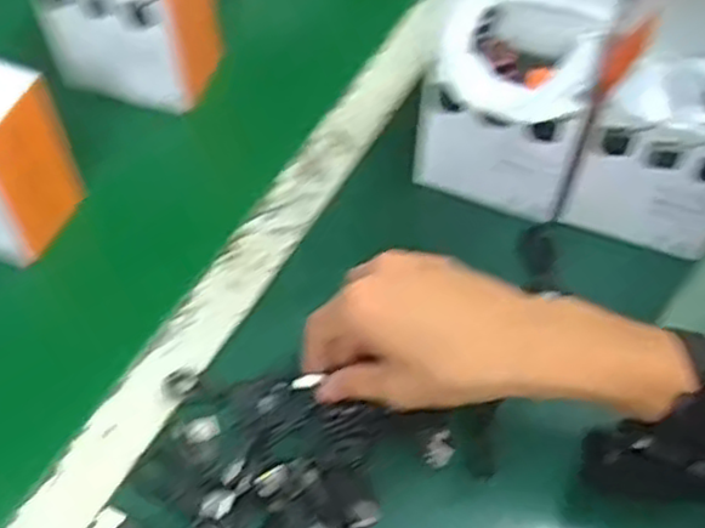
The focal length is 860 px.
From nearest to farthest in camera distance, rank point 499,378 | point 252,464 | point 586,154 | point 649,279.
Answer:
point 499,378
point 252,464
point 586,154
point 649,279

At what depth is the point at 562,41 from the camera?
53.2cm

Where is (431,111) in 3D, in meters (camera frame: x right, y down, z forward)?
(0.050, -0.095, 0.554)

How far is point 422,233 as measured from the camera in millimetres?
620

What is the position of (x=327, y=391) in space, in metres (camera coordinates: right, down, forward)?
(-0.015, 0.074, 0.491)

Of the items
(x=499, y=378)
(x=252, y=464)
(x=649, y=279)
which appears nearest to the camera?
(x=499, y=378)

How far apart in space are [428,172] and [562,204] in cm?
9.3

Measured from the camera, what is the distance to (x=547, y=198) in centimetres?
57.9

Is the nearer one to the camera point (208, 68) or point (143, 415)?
point (143, 415)

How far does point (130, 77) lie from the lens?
0.627 meters

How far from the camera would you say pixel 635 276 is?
0.605 meters

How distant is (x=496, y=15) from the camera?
1.716 ft

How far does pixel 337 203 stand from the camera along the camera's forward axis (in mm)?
628

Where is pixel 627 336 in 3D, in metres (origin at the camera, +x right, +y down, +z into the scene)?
(0.139, 0.037, 0.427)

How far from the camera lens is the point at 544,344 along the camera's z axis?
0.426 metres

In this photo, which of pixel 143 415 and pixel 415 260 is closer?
pixel 415 260

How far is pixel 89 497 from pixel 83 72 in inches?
12.42

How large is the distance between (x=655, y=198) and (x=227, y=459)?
1.030ft

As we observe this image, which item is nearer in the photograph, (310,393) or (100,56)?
(310,393)

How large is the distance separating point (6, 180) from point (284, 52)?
1.278ft

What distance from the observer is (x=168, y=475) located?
479 millimetres

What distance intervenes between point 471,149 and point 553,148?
2.08 inches

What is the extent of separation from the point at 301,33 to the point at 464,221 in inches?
13.64
